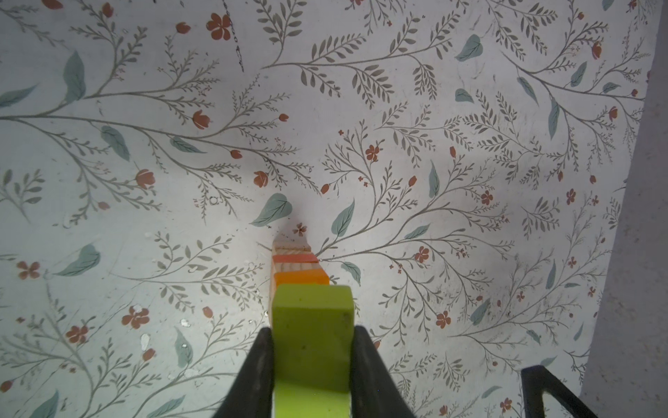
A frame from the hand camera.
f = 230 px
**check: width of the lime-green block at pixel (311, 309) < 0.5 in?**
No

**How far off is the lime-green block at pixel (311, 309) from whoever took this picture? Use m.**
0.082 m

